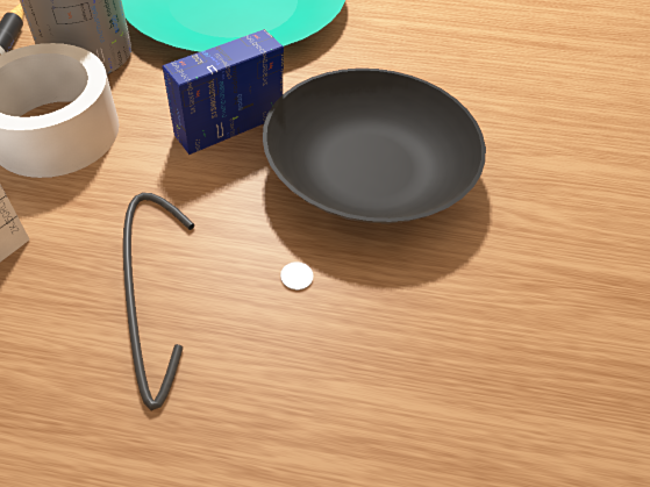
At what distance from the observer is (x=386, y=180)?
452 mm

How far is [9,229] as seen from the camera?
0.379m

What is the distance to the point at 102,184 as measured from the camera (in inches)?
17.17

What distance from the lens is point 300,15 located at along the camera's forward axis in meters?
0.573

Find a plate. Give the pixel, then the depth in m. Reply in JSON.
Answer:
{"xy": [230, 1], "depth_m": 0.588}

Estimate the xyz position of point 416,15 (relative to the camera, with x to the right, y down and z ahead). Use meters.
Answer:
(0.090, -0.225, 0.597)

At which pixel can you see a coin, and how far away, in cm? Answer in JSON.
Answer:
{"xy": [297, 276], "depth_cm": 39.6}

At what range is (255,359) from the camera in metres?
0.359

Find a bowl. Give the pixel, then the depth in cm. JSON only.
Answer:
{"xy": [373, 145], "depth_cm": 47.4}

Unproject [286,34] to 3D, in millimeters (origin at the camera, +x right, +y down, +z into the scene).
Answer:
(-36, -192, 544)

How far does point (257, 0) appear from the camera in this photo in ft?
1.941

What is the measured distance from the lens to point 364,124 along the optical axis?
0.488 meters

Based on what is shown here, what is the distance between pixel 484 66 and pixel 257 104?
22.0 centimetres

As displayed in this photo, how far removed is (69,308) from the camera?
1.214 feet
